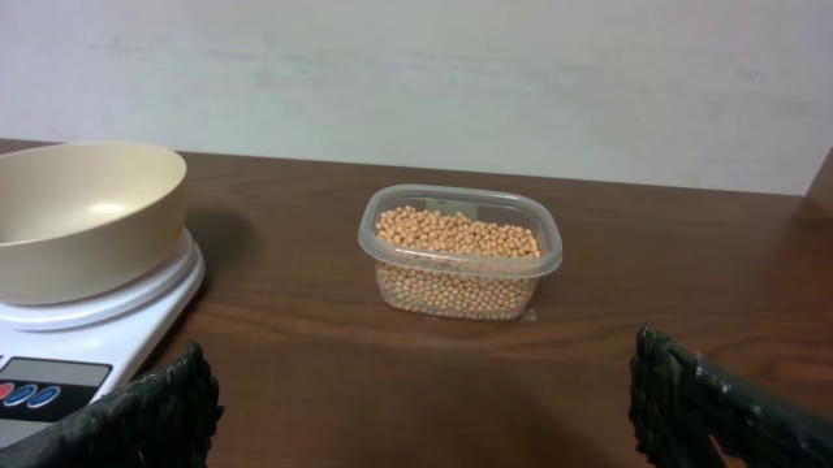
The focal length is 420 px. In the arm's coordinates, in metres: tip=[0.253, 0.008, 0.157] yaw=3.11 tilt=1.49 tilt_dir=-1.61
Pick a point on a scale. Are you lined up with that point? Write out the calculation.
Scale: pixel (76, 345)
Going straight down, the gripper lands: below the picture
Gap right in the picture ≈ -0.220 m
Gap up in the picture ≈ 0.141 m
Picture right, in the arm's axes = (cos(yaw), sin(yaw)) = (cos(3.11), sin(3.11)) = (-1.000, 0.032)
Picture up, in the arm's axes = (-sin(yaw), cos(yaw)) = (-0.032, -1.000)
Move = gap right * picture right + gap up * picture up = -0.220 * (-1.000, 0.032) + 0.141 * (-0.032, -1.000) = (0.215, -0.148) m
New position = tip + move = (0.253, 0.008) + (0.215, -0.148) = (0.468, -0.140) m
Length of the move = sqrt(0.215^2 + (-0.148)^2) = 0.261 m
Lined up (within 0.02 m)? 0.261 >= 0.02, so no
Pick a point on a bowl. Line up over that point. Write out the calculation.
Bowl: pixel (91, 194)
Going straight down, the gripper lands: below the picture
Gap right in the picture ≈ -0.280 m
Gap up in the picture ≈ 0.272 m
Picture right, in the arm's axes = (cos(yaw), sin(yaw)) = (cos(3.11), sin(3.11)) = (-1.000, 0.032)
Picture up, in the arm's axes = (-sin(yaw), cos(yaw)) = (-0.032, -1.000)
Move = gap right * picture right + gap up * picture up = -0.280 * (-1.000, 0.032) + 0.272 * (-0.032, -1.000) = (0.271, -0.281) m
New position = tip + move = (0.253, 0.008) + (0.271, -0.281) = (0.524, -0.273) m
Length of the move = sqrt(0.271^2 + (-0.281)^2) = 0.390 m
Lined up before moving (within 0.02 m)? 0.390 >= 0.02, so no
